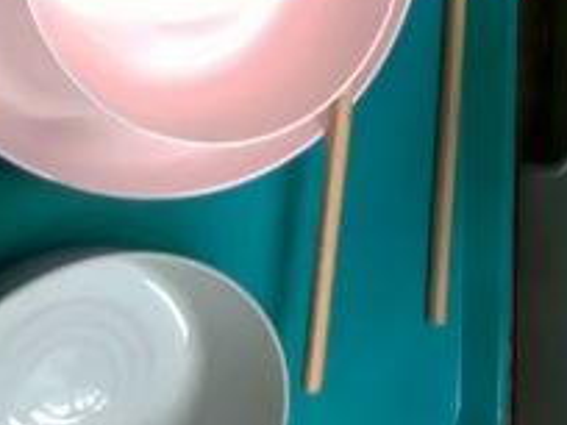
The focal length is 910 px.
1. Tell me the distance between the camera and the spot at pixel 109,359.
12.6 inches
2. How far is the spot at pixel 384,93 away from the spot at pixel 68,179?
5.3 inches
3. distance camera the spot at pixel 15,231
11.6 inches
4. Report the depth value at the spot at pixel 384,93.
13.8 inches
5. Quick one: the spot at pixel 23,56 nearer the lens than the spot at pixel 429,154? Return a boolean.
true
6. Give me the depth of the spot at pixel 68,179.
10.9 inches
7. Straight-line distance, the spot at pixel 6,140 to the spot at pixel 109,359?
3.6 inches
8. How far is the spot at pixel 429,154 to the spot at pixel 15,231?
6.5 inches
